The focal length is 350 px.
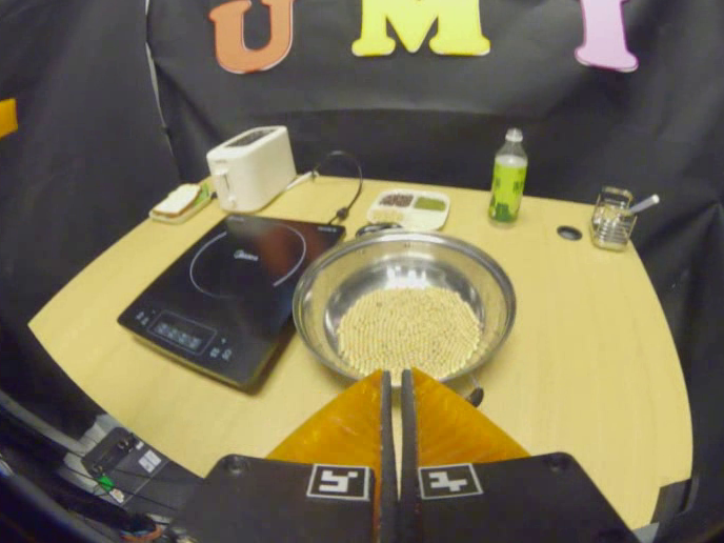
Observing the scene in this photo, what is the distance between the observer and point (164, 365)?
16.76 inches

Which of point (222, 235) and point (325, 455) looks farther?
point (222, 235)

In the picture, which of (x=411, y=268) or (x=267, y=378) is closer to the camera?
(x=267, y=378)

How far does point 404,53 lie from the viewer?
676 millimetres

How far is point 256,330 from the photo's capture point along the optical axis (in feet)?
1.372

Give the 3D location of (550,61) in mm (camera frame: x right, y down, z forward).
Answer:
(444, -563, 563)

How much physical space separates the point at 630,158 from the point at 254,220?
93.8 centimetres

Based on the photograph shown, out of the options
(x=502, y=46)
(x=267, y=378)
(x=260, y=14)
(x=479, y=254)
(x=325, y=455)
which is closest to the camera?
(x=325, y=455)

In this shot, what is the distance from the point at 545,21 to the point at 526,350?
82.4cm

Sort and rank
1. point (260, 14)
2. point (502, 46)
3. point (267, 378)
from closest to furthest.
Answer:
1. point (267, 378)
2. point (502, 46)
3. point (260, 14)

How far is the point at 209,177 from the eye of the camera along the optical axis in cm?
88.4

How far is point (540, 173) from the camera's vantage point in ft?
2.521

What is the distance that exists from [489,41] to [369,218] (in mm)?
579

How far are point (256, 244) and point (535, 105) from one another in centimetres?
73.5

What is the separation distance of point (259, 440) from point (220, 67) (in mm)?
1082

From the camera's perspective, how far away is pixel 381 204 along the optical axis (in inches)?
28.22

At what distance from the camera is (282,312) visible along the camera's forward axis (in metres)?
0.444

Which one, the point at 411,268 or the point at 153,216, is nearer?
the point at 411,268

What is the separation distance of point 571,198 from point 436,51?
577mm

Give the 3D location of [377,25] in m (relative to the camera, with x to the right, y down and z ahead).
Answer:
(0.021, -0.696, 0.637)

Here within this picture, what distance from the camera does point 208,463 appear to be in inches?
12.26

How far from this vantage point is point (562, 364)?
0.373m

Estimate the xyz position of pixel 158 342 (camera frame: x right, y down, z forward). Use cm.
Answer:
(-28.0, 11.6, 39.5)
